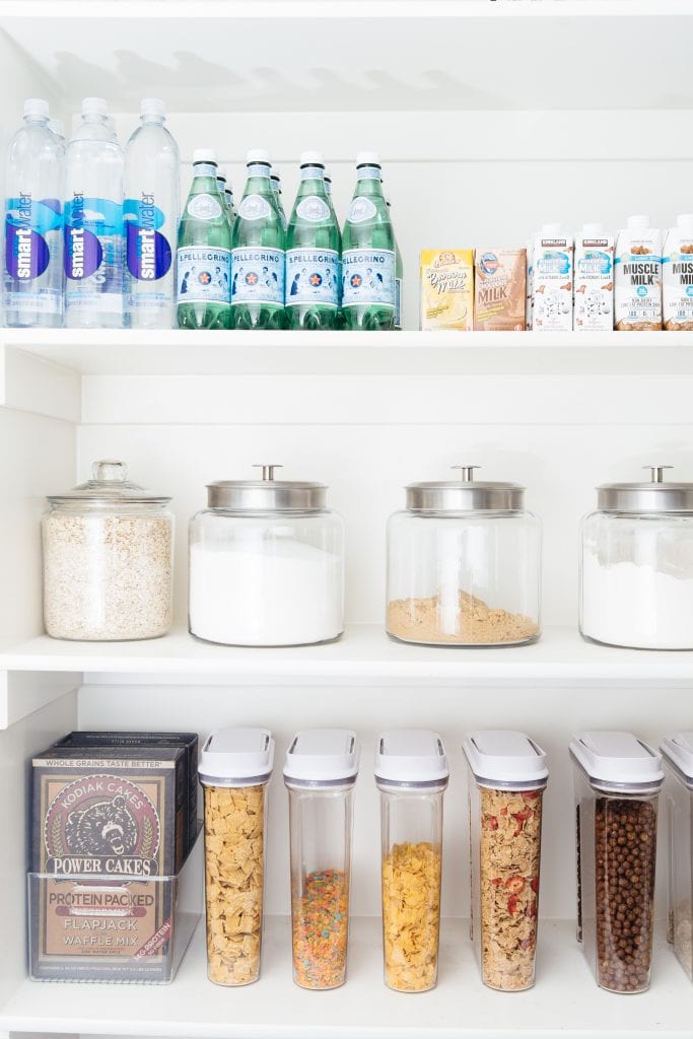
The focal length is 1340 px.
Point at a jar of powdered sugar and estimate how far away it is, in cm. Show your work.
Location: (266, 563)
Opposite edges: (264, 466), (270, 644)
Size in the image = √((270 - 264)² + (644 - 466)²) = 178 px
Real size ≈ 24.0 cm
Distance from the camera = focal length × real size / size in the image = 1340 × 24.0 / 178 = 180.7 cm
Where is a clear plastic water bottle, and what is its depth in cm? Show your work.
Location: (152, 220)
Opposite edges: (149, 327), (152, 97)
Size in the image = √((152 - 149)² + (327 - 97)²) = 230 px
Real size ≈ 30.7 cm
Distance from the camera = focal length × real size / size in the image = 1340 × 30.7 / 230 = 178.9 cm
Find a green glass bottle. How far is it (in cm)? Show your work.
Location: (204, 253)
Opposite edges: (204, 148), (204, 328)
Size in the image = 328 - 148 = 180 px
Real size ≈ 23.8 cm
Distance from the camera = focal length × real size / size in the image = 1340 × 23.8 / 180 = 177.2 cm
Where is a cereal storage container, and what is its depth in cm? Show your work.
Location: (410, 854)
Opposite edges: (410, 730), (410, 991)
Size in the image = 991 - 730 = 261 px
Real size ≈ 35.1 cm
Distance from the camera = focal length × real size / size in the image = 1340 × 35.1 / 261 = 180.2 cm
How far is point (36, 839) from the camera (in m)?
1.83
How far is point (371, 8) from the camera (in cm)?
174.0
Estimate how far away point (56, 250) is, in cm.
178.2
